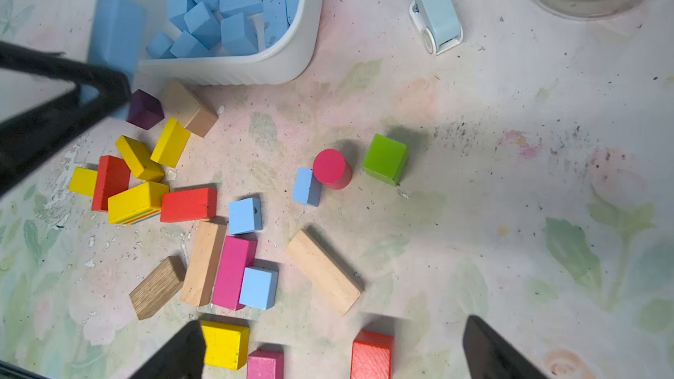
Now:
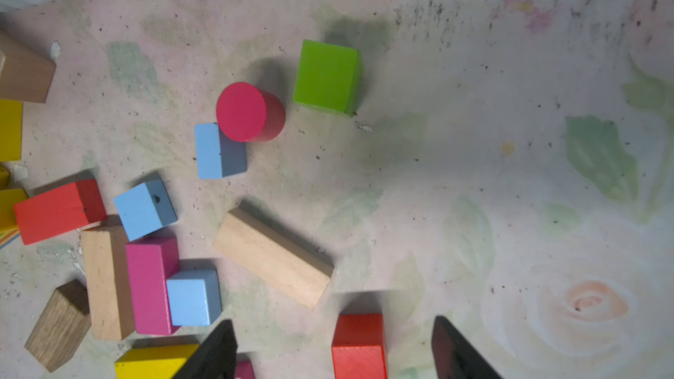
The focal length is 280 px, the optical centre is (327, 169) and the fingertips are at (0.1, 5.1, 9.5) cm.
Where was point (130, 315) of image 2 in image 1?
[210, 289]
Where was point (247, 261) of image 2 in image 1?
[305, 266]
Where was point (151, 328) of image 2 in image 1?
[223, 302]
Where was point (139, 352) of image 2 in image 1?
[205, 322]
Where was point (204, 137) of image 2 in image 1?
[302, 176]
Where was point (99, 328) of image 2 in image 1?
[186, 294]
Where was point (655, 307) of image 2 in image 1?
out of view
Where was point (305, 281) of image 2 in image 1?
[343, 291]
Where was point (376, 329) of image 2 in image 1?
[388, 349]
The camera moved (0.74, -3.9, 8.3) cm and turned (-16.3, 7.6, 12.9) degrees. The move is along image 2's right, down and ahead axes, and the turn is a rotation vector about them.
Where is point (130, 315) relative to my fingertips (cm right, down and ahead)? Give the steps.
Same point in image 1: (210, 289)
Lens distortion: small
With the camera's turn undone = (210, 289) rotated by (16.3, -7.6, -12.9) degrees = (198, 233)
Shift in y = 233 − 315 = -82 px
Pixels from centre = 233 − 169 = 64 px
Depth = (focal length × move down − pixels from centre × move ahead) / shift = (280 × (-3.9) − 64 × 8.3) / (-82) = (-1092 − 531.2) / (-82) = -1623.2 / (-82) = 19.8 cm
Right of the camera ≈ -14.0 cm
Down from the camera ≈ 9.6 cm
From the fingertips = (right, down, depth) − fingertips = (-14.0, 9.6, 19.8) − (0.1, 5.1, 9.5) = (-14.1, 4.5, 10.3) cm
If I closed now, would that point be between the fingertips? no
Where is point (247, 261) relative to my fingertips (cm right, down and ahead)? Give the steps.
Same point in image 1: (305, 266)
Lens distortion: small
With the camera's turn undone = (305, 266) rotated by (16.3, -7.6, -12.9) degrees = (282, 190)
Shift in y = 190 − 261 = -71 px
Pixels from centre = 190 − 169 = 21 px
Depth = (focal length × move down − pixels from centre × move ahead) / shift = (280 × (-3.9) − 21 × 8.3) / (-71) = (-1092 − 174.3) / (-71) = -1266.3 / (-71) = 17.8 cm
Right of the camera ≈ -5.0 cm
Down from the camera ≈ 5.4 cm
From the fingertips = (right, down, depth) − fingertips = (-5.0, 5.4, 17.8) − (0.1, 5.1, 9.5) = (-5.1, 0.3, 8.3) cm
If I closed now, would that point be between the fingertips? no
